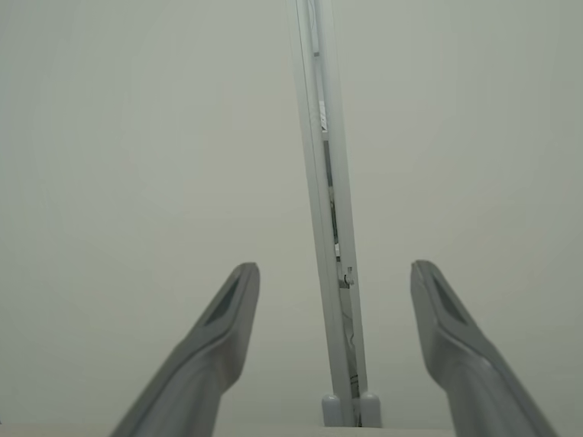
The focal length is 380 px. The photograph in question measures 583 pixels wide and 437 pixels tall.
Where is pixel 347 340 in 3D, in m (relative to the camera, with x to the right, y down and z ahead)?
(0.111, 0.245, 0.735)

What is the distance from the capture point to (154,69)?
78.3 cm

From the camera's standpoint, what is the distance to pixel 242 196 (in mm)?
759

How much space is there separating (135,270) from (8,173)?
0.384m

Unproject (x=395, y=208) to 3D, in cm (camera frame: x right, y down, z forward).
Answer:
(18.9, -1.9, 67.3)

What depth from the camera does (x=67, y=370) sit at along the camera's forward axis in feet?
3.117

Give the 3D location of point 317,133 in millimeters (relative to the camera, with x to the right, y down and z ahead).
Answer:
(49, -157, 706)

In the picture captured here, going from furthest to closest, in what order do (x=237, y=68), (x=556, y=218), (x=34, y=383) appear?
(x=34, y=383), (x=237, y=68), (x=556, y=218)

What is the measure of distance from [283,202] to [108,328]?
51.9 cm

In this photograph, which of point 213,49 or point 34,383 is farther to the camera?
point 34,383

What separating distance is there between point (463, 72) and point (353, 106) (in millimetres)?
192

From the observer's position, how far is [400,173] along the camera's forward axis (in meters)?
0.664

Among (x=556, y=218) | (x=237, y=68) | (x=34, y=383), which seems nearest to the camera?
(x=556, y=218)

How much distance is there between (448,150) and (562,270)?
11.02 inches

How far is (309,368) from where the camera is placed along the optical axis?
75.2 cm

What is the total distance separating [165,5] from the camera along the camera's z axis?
76.0 centimetres

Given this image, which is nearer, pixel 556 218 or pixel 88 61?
pixel 556 218

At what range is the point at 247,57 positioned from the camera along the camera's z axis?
0.724m

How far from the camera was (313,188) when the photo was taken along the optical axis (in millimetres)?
717

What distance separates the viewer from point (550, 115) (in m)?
0.571

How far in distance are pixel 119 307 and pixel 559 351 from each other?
2.942 ft

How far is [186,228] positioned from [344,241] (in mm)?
329
